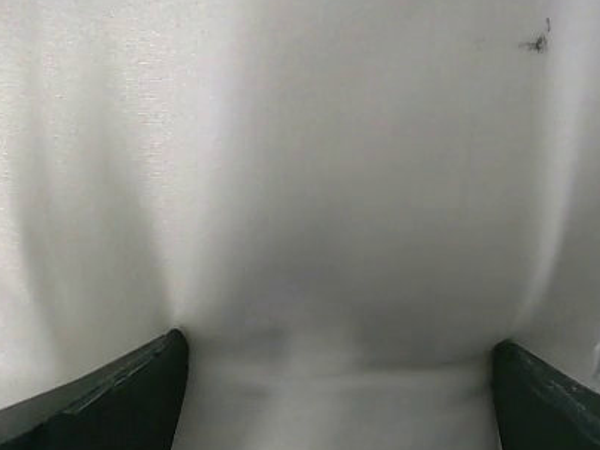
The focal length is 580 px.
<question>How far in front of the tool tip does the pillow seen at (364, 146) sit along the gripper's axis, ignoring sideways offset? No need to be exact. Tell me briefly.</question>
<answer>36 millimetres from the fingertips.</answer>
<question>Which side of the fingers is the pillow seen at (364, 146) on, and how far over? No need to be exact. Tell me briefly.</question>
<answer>Looks like 6 millimetres to the right.</answer>
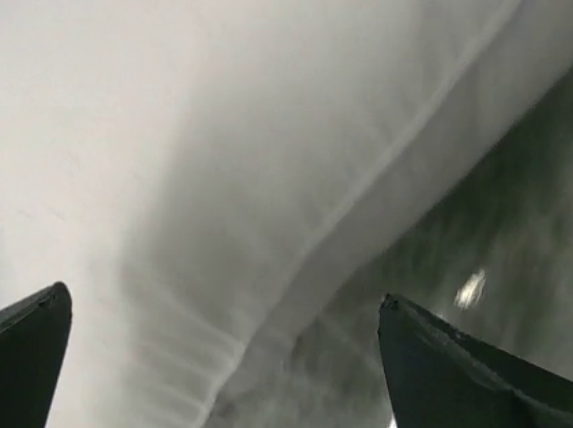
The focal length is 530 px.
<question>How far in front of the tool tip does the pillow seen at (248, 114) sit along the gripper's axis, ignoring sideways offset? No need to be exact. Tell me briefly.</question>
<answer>64 millimetres from the fingertips.</answer>
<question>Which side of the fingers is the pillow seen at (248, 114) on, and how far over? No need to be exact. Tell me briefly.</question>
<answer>Looks like 6 millimetres to the right.</answer>
